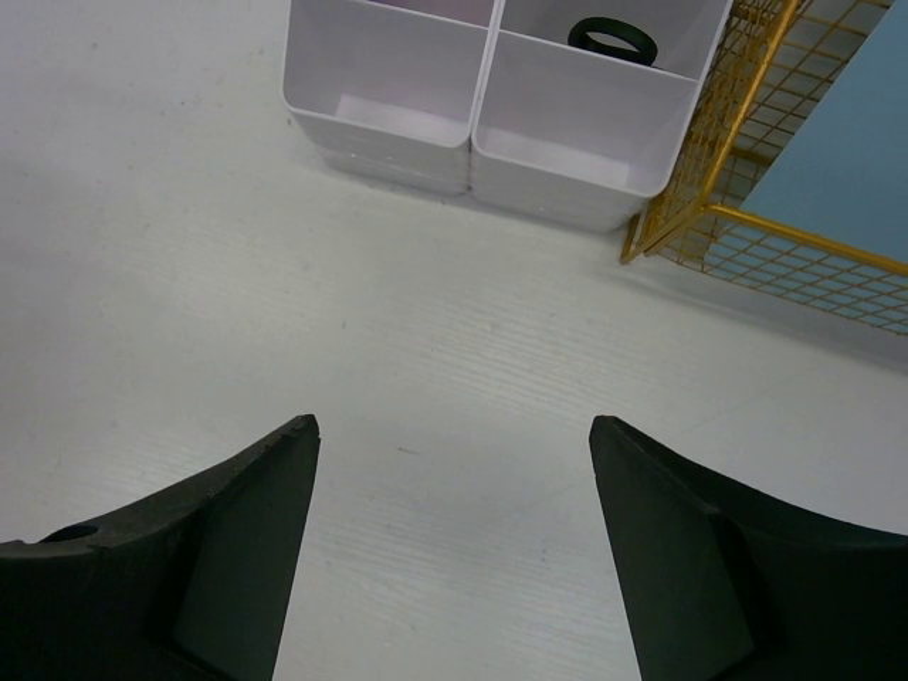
the white compartmented organizer near [440, 95] forward offset from the gripper tips along the tool axis (centimetres): 23
